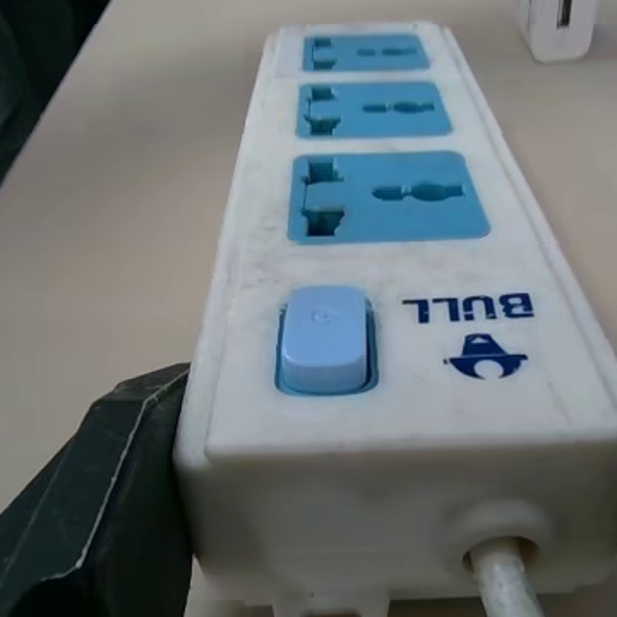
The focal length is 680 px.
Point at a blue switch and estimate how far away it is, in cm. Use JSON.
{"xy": [326, 341], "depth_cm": 8.1}
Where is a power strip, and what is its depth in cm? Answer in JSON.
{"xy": [410, 395], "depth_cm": 7.9}
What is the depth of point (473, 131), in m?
0.139
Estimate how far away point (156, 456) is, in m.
0.074
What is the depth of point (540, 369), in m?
0.082
